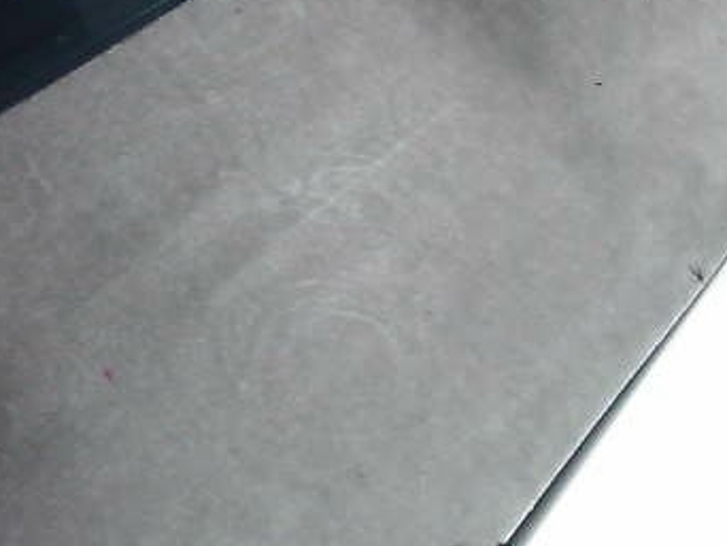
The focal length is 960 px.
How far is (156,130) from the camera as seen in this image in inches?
14.72

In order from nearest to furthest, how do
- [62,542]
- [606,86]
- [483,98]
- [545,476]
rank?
[62,542], [545,476], [483,98], [606,86]

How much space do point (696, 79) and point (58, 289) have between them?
339 millimetres

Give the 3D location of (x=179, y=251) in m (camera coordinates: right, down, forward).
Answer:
(-0.065, -0.007, 0.360)

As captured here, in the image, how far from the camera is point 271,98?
39.8 cm

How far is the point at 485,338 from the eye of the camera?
39.4 centimetres

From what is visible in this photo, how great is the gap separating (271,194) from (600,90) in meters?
0.186

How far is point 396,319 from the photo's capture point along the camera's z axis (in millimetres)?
382

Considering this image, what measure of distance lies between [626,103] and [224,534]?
28.9cm

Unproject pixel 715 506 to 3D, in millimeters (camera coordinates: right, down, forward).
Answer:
(155, 103, 406)

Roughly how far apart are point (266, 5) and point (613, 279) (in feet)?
0.622

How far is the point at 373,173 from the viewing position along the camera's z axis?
0.404 metres

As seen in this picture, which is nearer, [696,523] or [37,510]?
[37,510]

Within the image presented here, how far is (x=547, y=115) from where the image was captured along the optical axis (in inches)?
17.83

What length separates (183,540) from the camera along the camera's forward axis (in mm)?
322

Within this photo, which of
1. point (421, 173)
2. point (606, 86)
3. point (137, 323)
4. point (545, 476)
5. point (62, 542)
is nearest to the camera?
point (62, 542)

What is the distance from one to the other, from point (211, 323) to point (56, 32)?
0.395ft

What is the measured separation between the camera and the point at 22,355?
0.326 m

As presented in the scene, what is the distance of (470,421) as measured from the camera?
0.377 metres

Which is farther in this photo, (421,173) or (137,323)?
(421,173)

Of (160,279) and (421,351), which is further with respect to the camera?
(421,351)

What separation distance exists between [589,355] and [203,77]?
0.638 feet

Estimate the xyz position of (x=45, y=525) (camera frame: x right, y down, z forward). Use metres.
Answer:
(-0.097, 0.079, 0.309)
